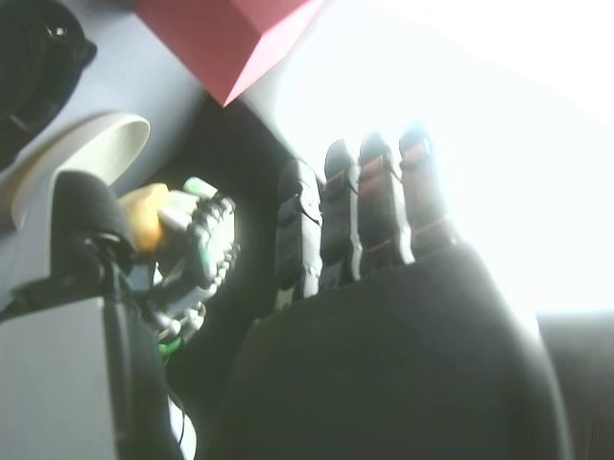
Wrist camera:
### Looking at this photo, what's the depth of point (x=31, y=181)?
Approx. 306 mm.

